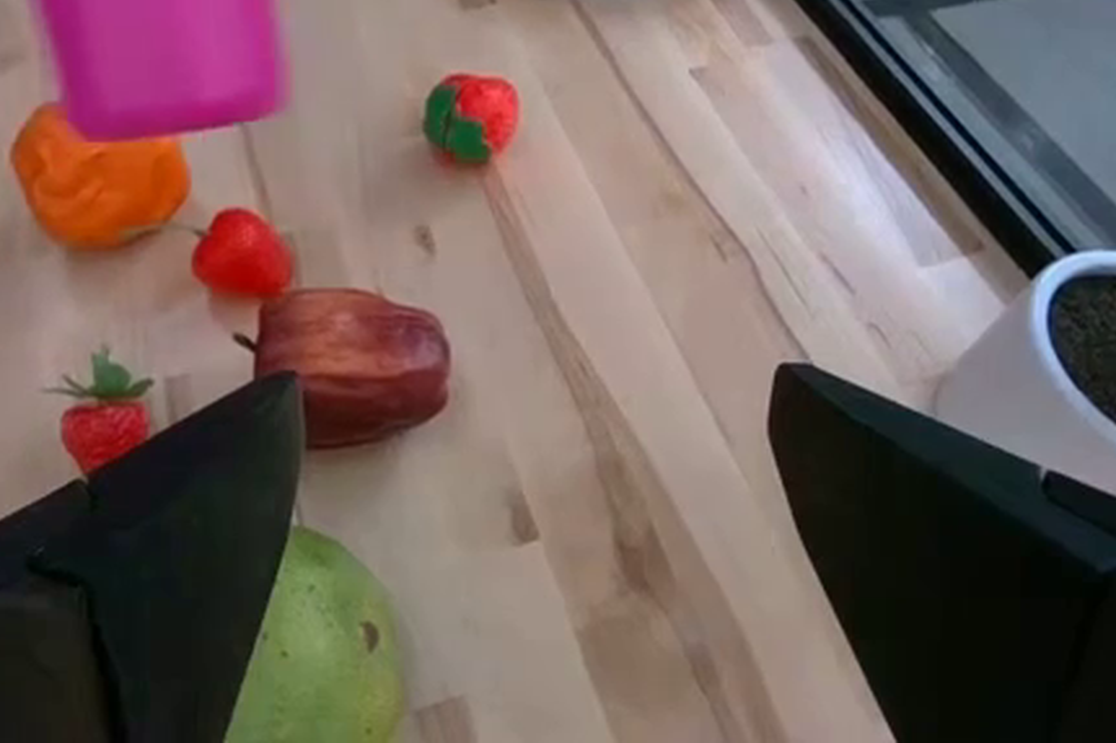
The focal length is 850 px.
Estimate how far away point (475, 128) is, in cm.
41.3
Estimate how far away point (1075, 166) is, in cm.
167.6
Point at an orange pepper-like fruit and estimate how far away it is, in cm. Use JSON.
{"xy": [97, 177], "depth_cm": 35.9}
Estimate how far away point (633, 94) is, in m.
0.476
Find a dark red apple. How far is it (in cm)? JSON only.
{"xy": [356, 361], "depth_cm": 30.6}
